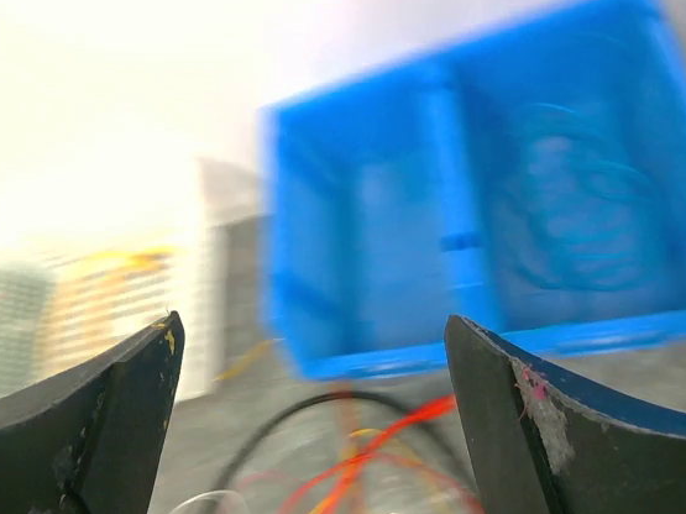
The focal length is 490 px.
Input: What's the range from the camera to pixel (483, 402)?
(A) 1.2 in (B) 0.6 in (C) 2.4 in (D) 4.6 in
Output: D
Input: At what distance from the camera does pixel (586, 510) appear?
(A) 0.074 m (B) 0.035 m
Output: A
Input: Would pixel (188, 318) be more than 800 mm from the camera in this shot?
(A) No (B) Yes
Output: A
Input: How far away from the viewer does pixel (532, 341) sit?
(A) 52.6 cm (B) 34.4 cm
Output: B
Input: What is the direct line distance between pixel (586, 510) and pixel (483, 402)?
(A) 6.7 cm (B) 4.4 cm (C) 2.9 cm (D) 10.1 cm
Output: B
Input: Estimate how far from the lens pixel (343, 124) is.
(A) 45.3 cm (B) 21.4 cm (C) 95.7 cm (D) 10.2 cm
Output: A
